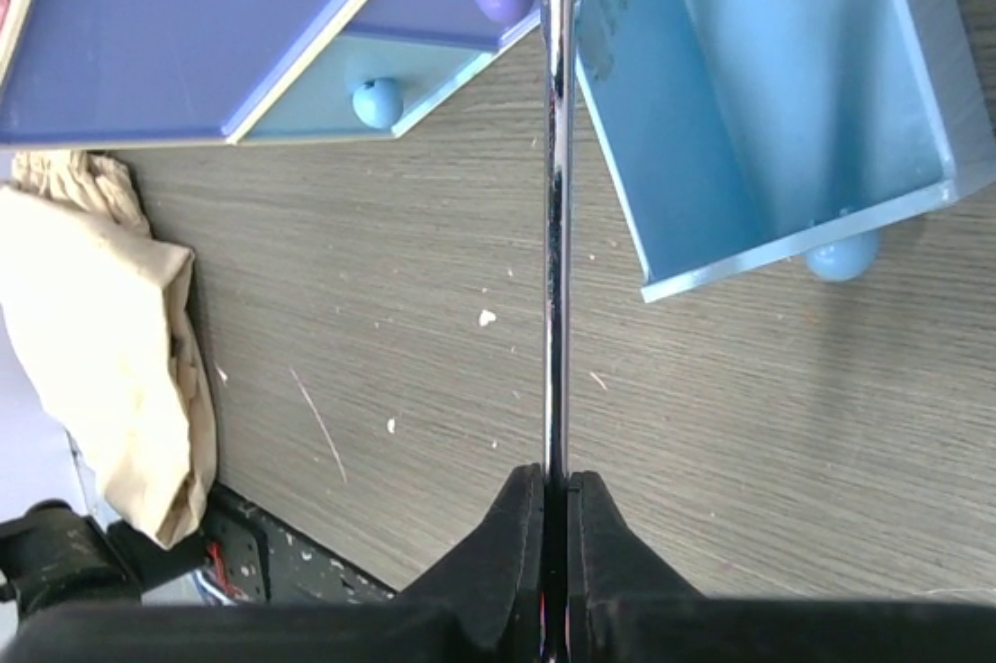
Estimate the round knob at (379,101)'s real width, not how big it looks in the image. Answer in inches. approx. 0.7 inches
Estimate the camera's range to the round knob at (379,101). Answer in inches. approx. 10.4 inches
